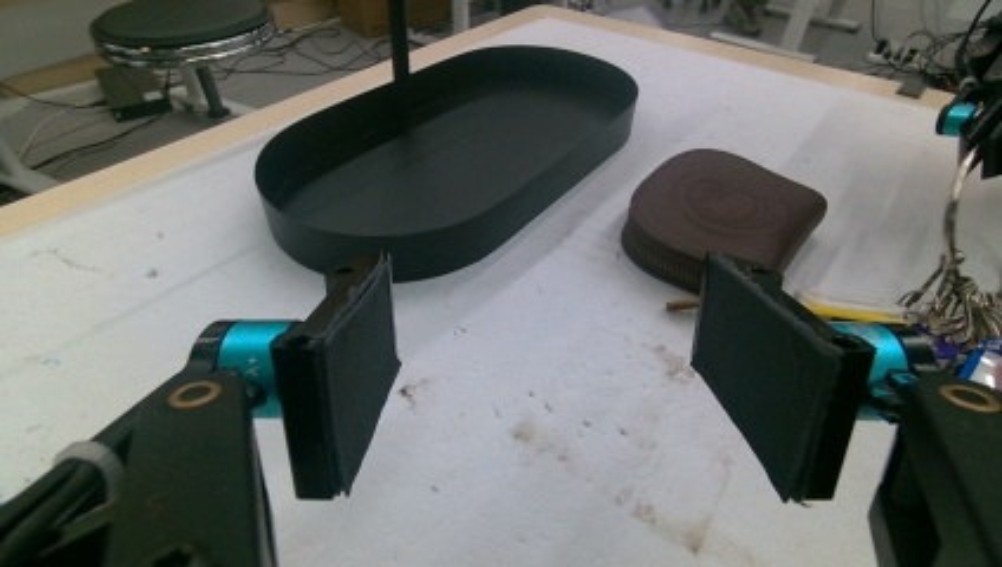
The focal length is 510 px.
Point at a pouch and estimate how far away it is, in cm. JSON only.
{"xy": [726, 213], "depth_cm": 26.5}
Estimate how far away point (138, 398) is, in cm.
20.0
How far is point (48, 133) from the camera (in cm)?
155.1
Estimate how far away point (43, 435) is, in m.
0.186
